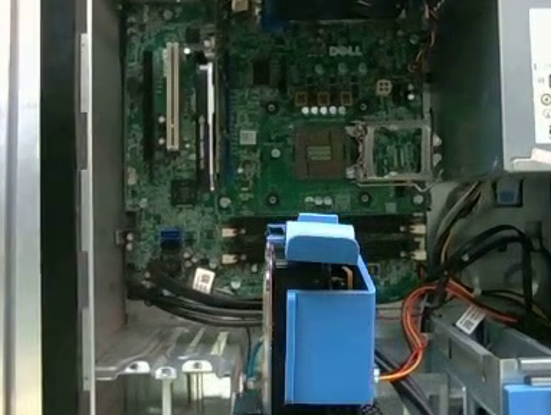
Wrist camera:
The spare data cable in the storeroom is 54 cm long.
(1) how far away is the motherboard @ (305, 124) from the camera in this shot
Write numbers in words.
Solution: forty-six centimetres
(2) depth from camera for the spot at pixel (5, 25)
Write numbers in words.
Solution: forty-eight centimetres
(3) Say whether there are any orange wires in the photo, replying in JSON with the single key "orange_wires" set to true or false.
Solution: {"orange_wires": true}
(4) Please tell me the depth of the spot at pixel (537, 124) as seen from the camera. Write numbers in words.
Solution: thirty-two centimetres
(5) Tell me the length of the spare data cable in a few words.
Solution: 54 cm long
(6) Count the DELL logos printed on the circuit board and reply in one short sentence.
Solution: There is one DELL logo on the board.
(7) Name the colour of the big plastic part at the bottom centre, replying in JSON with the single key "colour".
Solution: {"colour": "blue"}
